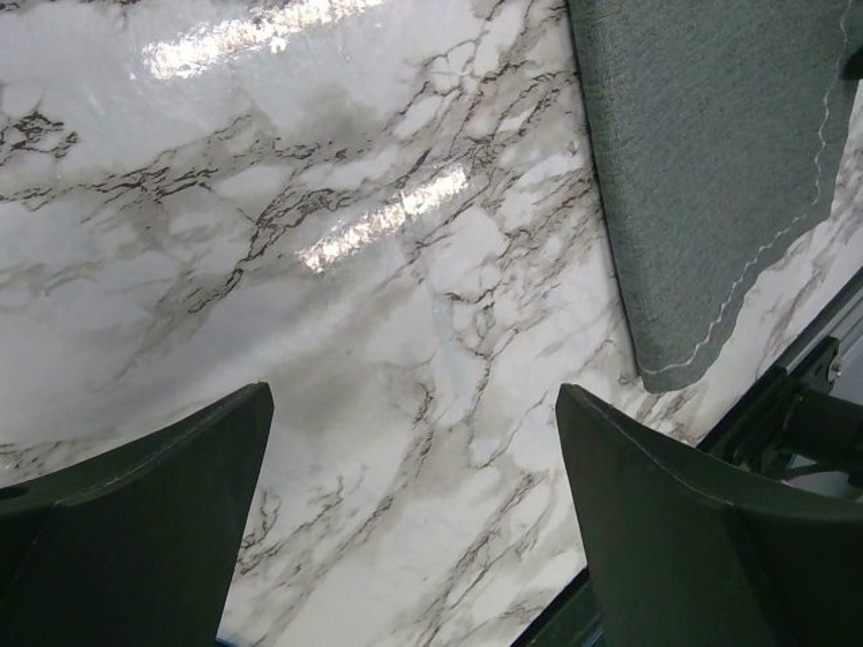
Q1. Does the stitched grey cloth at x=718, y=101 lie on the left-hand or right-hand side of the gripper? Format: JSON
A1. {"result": "right"}

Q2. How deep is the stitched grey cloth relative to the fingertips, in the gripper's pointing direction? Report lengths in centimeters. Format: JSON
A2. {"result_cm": 19.8}

